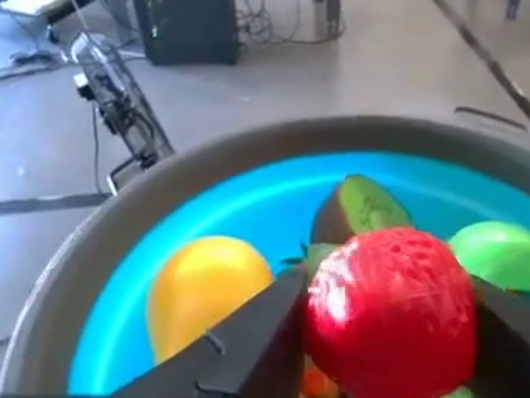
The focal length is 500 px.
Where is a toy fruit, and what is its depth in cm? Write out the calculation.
Location: (214, 275)
Endpoints: (148, 323), (251, 247)
Apparent size = sqrt((251 - 148)^2 + (323 - 247)^2) = 128 px
True size: about 4.0 cm
Distance = focal length * true size / apparent size = 500 * 4.0 / 128 = 15.6 cm
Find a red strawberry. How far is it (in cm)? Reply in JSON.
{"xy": [392, 307], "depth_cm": 8.1}
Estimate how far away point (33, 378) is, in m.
0.122
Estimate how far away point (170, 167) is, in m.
0.182
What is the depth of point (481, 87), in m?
2.554
